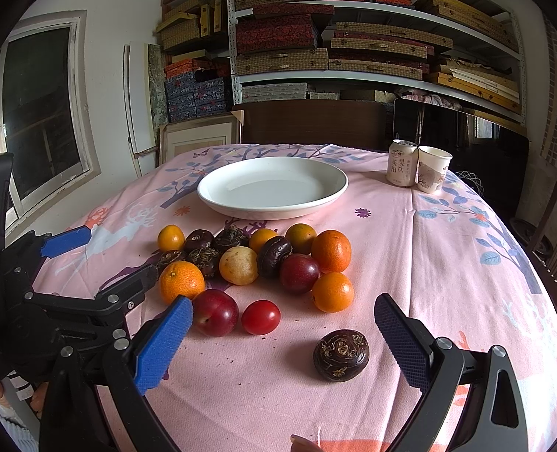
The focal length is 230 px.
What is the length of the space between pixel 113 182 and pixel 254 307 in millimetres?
1472

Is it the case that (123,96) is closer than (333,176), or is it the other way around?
(333,176)

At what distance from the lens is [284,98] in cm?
118.9

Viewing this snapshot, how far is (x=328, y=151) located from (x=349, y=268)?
458mm

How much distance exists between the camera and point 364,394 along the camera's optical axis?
120mm

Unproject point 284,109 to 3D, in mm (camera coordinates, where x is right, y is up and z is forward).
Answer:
(33, 669, 1179)

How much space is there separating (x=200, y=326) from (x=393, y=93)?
1.47m

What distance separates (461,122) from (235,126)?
1.29m

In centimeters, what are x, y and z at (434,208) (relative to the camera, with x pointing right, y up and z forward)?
(27.0, 3.3, 32.8)

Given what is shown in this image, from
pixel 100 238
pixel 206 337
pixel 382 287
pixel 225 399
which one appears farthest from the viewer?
pixel 100 238

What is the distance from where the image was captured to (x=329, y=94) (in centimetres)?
111.4

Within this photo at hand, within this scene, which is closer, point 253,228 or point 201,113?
point 253,228

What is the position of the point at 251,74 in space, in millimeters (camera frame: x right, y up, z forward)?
(-164, 899, 1128)

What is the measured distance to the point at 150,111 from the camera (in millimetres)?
1289

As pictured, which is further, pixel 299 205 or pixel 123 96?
pixel 123 96

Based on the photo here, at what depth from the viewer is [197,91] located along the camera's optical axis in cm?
131.5

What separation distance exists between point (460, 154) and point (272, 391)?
52.79 inches

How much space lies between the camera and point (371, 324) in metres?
0.17

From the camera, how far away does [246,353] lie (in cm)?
16.1

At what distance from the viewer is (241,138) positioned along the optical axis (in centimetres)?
127.8

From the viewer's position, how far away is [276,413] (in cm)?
11.5

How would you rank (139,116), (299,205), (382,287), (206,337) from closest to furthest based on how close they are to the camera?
(206,337), (382,287), (299,205), (139,116)

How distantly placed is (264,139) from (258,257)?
1195mm
